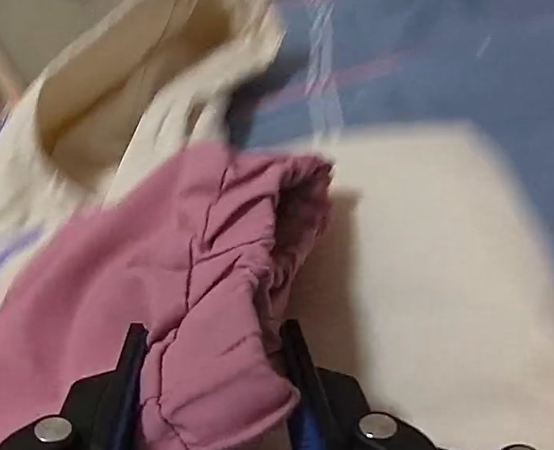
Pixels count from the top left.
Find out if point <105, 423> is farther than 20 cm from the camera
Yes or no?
No
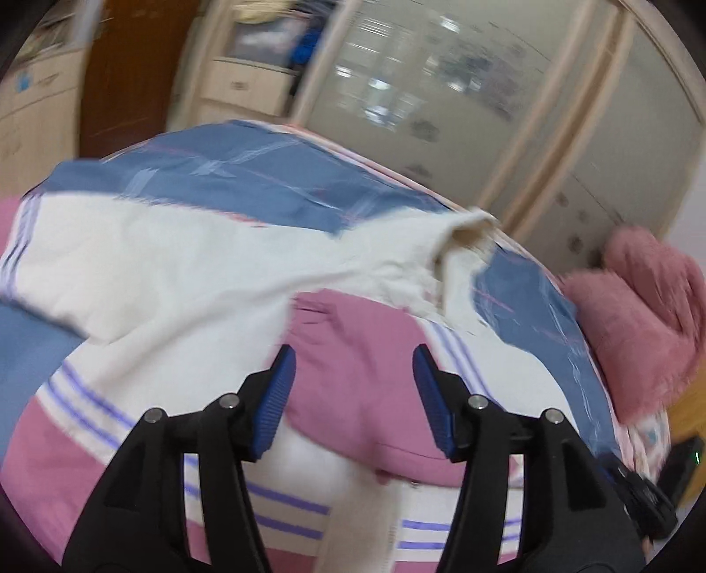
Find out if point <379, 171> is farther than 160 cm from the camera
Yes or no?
No
